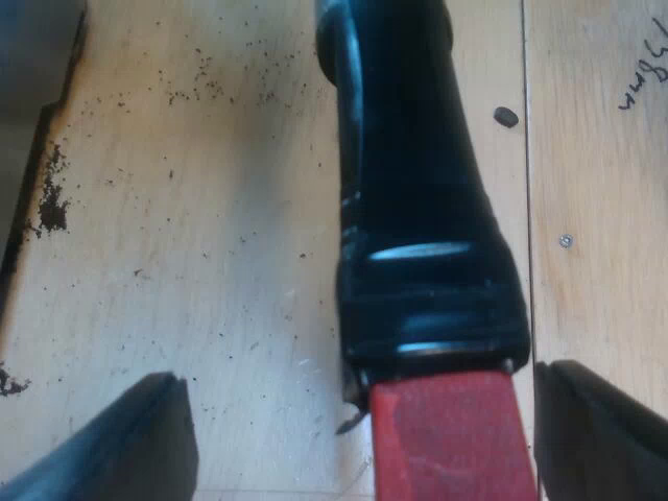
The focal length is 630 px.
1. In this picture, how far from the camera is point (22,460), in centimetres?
That's 26.8 cm.
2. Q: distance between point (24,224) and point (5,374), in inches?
That's roughly 2.8 in.
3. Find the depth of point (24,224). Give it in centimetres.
About 30.6 cm.
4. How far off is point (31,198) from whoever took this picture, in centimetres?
Maybe 31.0 cm.
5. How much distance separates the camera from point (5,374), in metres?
The camera is 0.280 m from point (5,374).
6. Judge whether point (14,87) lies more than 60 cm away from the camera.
no
